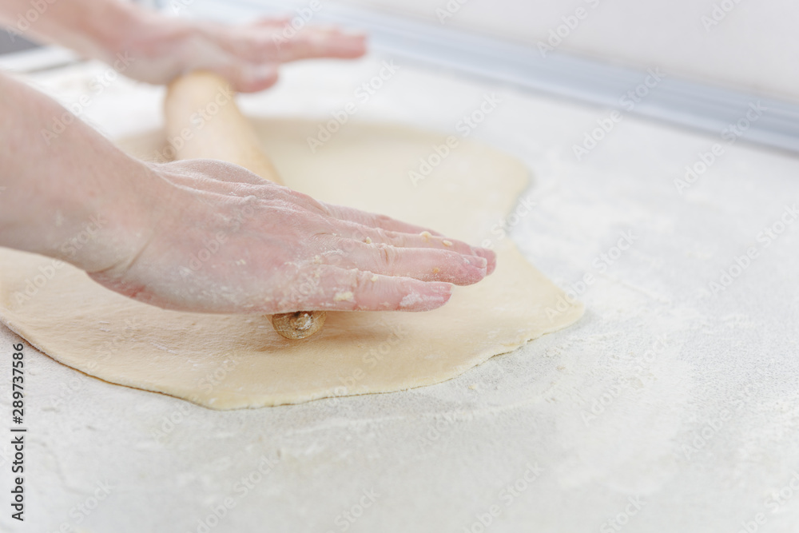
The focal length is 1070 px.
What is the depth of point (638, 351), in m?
0.527
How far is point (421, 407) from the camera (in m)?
0.490
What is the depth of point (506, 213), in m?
0.626
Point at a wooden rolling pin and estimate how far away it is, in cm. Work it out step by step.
Position in the image: (231, 144)
Edge pixels: (188, 74), (310, 336)
Span in pixels = √((310 - 188)² + (336 - 74)²) = 289 px
Actual span ≈ 17.0 cm
Depth = focal length · actual span / span in pixels = 1070 · 17.0 / 289 = 62.9 cm
